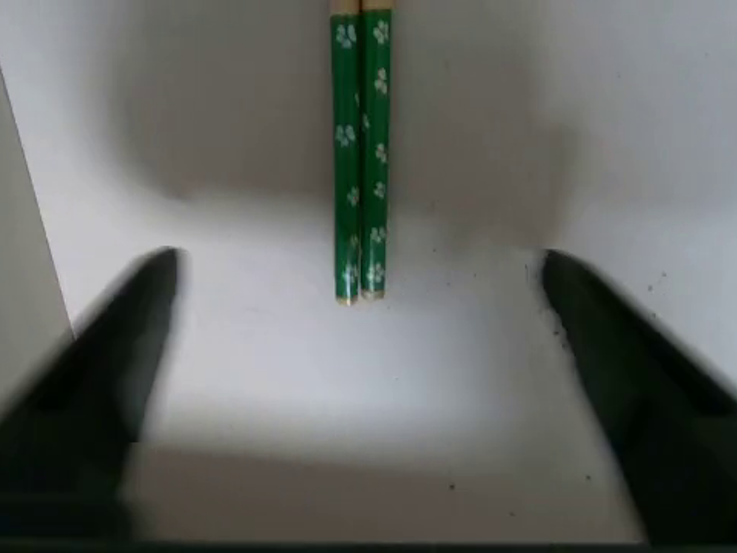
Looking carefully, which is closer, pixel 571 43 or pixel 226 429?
pixel 571 43

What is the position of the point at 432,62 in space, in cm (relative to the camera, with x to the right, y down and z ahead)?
(1.7, -5.8, 13.8)

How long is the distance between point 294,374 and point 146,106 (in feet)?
0.329

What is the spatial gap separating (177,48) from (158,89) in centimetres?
1.3

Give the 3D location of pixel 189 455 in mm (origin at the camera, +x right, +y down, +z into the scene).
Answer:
(-72, 72, 197)

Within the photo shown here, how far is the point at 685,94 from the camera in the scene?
0.142 m

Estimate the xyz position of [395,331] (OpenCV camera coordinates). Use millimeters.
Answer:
(9, 19, 173)

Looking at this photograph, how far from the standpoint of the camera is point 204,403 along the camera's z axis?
0.186m

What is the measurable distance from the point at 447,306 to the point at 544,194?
4.6 cm

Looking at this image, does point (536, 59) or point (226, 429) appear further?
point (226, 429)

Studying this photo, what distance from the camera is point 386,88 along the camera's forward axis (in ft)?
0.446

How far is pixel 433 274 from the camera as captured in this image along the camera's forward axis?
165mm

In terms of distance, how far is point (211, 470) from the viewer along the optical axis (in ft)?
0.656

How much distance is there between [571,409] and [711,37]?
0.394 feet

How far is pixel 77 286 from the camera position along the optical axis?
16.2cm

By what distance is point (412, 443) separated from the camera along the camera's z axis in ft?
0.629

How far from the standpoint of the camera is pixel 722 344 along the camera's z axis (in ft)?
0.565

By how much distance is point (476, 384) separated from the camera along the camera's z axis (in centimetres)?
18.2

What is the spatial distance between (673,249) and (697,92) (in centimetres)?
4.5

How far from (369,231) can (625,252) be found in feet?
0.260
